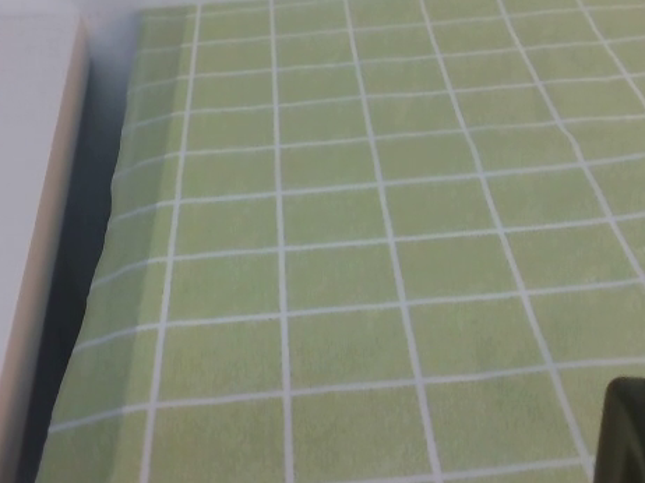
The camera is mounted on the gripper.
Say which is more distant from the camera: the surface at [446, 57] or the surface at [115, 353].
surface at [446, 57]
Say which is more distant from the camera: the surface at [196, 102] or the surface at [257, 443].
surface at [196, 102]
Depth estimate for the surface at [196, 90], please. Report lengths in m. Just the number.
0.499
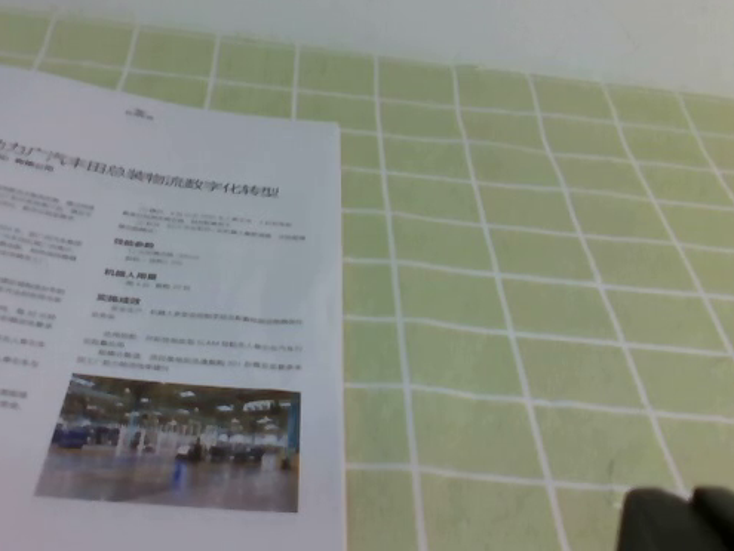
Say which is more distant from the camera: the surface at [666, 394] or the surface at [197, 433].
surface at [666, 394]
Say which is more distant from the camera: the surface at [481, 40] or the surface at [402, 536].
surface at [481, 40]
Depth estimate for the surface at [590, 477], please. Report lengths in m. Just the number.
0.323
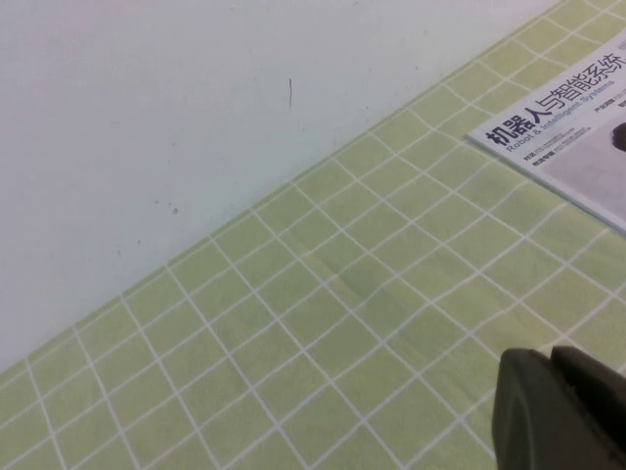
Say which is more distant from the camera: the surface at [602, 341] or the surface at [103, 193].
surface at [103, 193]
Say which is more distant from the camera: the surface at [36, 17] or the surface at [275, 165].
surface at [275, 165]
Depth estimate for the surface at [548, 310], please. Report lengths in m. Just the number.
0.449
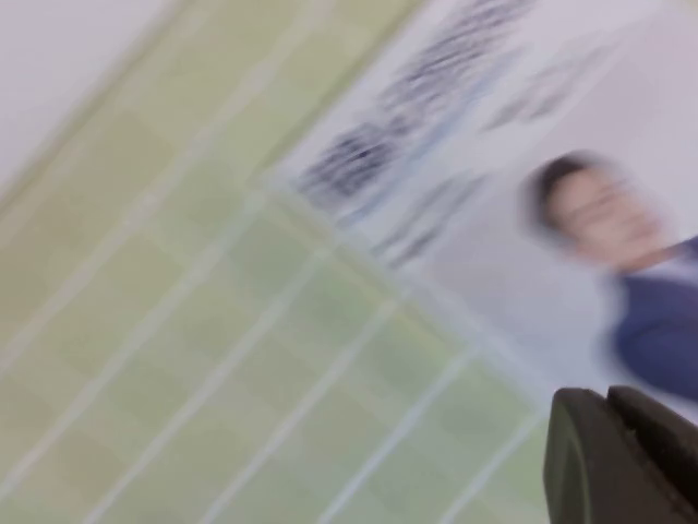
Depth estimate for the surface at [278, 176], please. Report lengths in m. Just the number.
0.373
